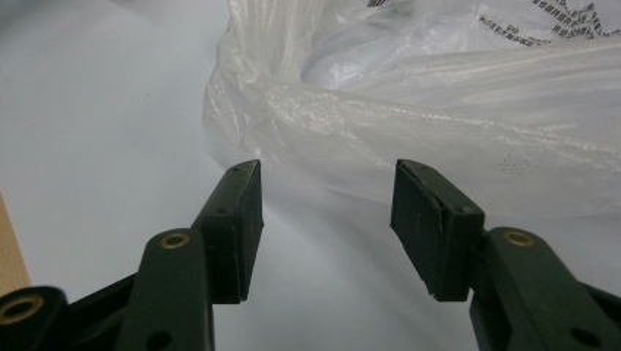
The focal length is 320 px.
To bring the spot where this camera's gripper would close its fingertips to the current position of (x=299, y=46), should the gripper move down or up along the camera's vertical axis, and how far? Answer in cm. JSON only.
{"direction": "up", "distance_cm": 8.5}

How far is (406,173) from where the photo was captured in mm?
89

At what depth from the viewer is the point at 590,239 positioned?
121 mm

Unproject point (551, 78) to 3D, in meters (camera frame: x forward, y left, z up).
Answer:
(0.153, -0.117, 0.047)

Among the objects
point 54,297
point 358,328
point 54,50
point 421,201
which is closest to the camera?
point 54,297

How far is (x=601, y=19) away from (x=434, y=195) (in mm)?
159

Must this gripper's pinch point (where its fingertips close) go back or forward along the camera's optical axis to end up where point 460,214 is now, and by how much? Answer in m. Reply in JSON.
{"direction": "back", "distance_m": 0.043}

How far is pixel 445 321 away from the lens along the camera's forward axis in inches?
4.70

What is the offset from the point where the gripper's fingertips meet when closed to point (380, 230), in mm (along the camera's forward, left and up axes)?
(29, -22, -18)

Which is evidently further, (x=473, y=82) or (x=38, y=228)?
(x=38, y=228)

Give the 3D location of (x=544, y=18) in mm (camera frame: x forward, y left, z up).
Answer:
(169, -126, 84)

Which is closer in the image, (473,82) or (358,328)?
(358,328)

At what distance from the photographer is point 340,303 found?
13.0cm

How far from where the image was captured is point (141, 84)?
0.228 meters

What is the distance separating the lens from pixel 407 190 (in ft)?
0.289

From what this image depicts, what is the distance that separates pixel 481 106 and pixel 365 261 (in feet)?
0.316

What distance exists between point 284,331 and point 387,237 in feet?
0.190

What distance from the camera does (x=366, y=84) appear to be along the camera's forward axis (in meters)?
0.179

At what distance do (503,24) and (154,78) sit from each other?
0.226 metres

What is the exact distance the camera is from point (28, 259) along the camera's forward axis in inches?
6.97

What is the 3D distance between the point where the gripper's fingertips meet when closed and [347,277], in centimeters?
4.4

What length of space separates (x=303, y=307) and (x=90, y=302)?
0.087 meters

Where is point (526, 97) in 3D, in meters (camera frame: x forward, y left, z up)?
(0.152, -0.104, 0.038)

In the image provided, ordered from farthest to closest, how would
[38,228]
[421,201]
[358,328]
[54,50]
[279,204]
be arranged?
[54,50]
[38,228]
[279,204]
[358,328]
[421,201]

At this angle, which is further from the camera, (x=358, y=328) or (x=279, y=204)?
(x=279, y=204)

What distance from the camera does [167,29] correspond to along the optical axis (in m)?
0.254

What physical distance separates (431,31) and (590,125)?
0.307 ft
